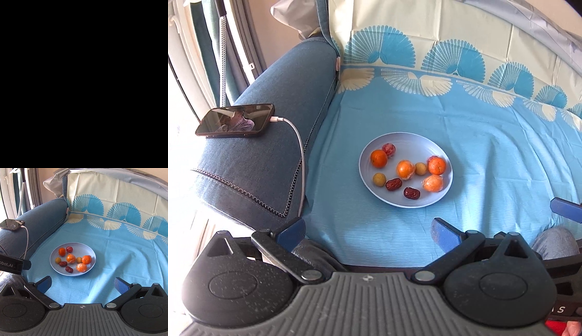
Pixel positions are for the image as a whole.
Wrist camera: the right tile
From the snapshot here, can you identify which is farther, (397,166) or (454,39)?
(454,39)

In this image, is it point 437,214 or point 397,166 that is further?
point 397,166

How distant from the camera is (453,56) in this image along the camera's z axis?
56.7 centimetres

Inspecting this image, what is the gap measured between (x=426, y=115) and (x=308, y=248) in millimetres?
453

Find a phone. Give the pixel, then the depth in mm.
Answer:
(235,120), 264 mm

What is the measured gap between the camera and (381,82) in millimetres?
621

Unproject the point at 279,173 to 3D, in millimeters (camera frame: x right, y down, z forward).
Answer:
(-145, 2, 285)

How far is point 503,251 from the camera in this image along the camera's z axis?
0.218 feet

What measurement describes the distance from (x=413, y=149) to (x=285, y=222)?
0.307 metres

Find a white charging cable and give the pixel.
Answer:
[302, 162]

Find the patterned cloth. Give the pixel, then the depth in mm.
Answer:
[491,154], 426 mm

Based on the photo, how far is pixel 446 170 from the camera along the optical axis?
0.378m

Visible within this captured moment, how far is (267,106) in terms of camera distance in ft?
0.948

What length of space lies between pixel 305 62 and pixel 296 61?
2.4cm

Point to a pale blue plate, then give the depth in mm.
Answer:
(400, 141), 437 mm

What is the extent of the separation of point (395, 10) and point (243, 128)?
60.2 cm

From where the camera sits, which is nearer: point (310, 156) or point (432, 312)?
point (432, 312)

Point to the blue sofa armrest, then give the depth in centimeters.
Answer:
(271, 144), 27.8 centimeters

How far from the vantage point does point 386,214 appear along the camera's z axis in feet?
1.127

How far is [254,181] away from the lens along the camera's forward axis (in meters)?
0.239

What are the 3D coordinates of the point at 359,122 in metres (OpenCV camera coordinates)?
(-0.026, -0.130, 0.486)

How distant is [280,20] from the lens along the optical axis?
0.471 m
